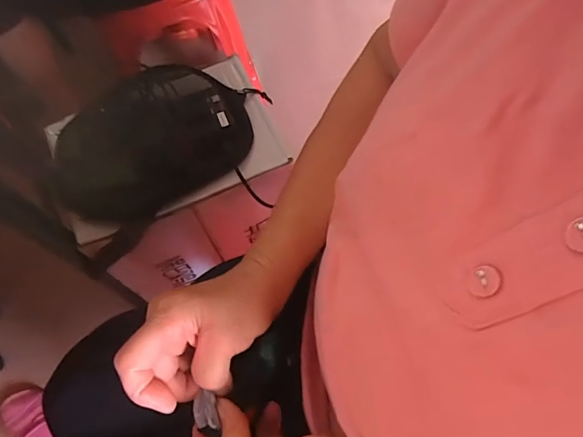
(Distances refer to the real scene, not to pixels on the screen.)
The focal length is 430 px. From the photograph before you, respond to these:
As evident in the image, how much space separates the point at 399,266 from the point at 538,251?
0.069 m

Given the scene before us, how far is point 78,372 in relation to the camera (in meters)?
0.438

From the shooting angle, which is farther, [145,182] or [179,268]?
[179,268]

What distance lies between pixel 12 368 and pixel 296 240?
96.2 cm

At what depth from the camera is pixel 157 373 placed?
292 millimetres

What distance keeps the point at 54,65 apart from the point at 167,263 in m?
0.585

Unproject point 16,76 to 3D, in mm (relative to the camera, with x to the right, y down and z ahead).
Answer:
(-592, -305, 965)

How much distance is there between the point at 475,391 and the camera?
0.547 feet

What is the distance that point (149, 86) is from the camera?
65.7 cm

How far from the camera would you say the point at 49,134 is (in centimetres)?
66.5

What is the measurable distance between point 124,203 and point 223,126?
17.8cm

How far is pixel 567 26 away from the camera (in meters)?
0.155

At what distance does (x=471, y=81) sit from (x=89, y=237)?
1.784ft

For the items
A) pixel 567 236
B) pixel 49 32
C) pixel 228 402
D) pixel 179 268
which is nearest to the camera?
pixel 567 236

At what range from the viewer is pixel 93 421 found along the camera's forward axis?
431 millimetres

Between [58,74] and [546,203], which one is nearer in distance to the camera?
[546,203]

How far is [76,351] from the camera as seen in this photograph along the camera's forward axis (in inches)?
17.44

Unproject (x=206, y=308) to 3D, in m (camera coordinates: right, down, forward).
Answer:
(-0.055, 0.060, 0.280)

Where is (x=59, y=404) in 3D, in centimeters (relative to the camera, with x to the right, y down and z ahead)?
(-23.1, 18.7, 42.4)

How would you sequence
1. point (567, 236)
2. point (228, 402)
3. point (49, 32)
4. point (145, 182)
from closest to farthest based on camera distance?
1. point (567, 236)
2. point (228, 402)
3. point (145, 182)
4. point (49, 32)

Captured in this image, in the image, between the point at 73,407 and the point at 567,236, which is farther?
the point at 73,407

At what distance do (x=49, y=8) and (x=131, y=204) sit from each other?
57.7 cm

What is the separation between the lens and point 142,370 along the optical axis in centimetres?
27.0
